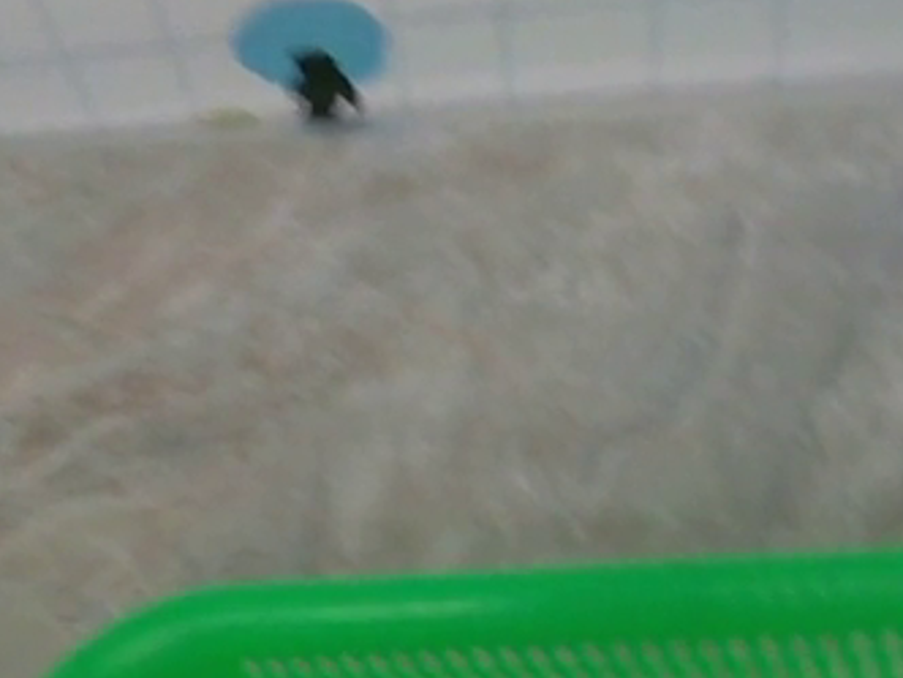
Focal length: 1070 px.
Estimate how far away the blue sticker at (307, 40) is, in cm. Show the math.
True size ≈ 9.0 cm
Edge pixels: (232, 40), (387, 40)
Size in the image = 387 − 232 = 155 px
Depth = focal length × true size ÷ size in the image = 1070 × 9.0 ÷ 155 = 62.1 cm
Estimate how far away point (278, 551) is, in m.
0.420
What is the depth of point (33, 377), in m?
0.517
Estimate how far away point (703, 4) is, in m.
0.529
